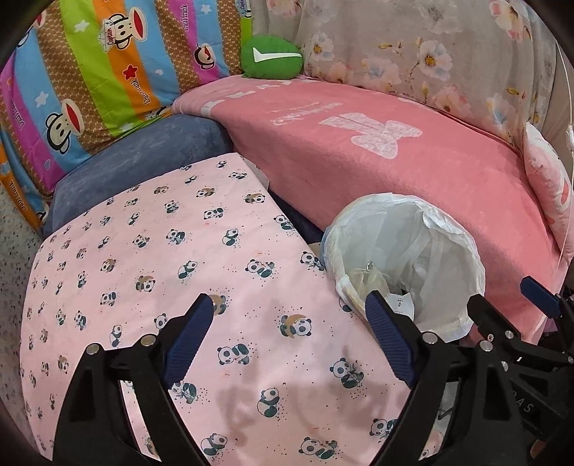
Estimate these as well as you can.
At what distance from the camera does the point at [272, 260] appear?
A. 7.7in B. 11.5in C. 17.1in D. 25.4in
B.
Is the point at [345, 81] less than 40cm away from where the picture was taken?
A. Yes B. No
B.
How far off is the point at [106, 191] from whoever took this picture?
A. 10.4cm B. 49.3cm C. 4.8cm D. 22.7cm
B.
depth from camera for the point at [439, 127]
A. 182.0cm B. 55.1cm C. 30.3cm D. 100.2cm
B.
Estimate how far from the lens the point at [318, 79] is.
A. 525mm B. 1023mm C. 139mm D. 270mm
B.
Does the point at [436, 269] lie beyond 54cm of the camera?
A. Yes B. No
B.
